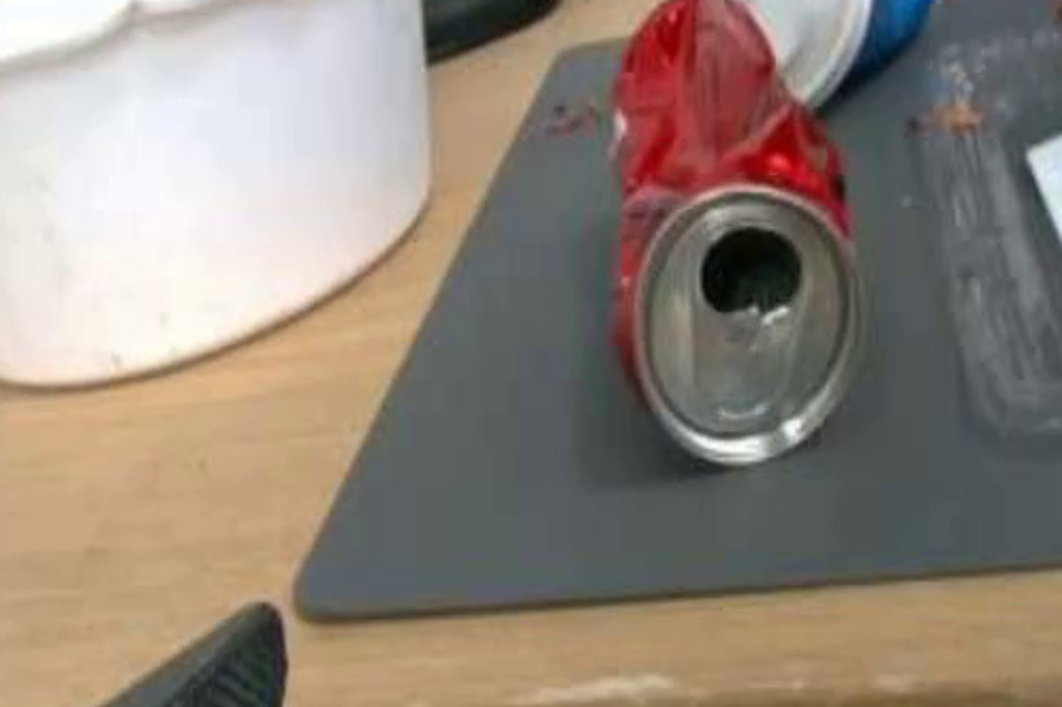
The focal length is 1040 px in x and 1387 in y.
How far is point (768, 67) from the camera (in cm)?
27.9
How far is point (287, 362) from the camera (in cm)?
36.1
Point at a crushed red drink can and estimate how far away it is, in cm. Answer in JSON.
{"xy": [740, 289], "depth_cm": 24.9}
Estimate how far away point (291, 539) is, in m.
0.284
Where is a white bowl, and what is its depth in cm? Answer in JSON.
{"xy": [148, 122], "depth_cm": 32.1}
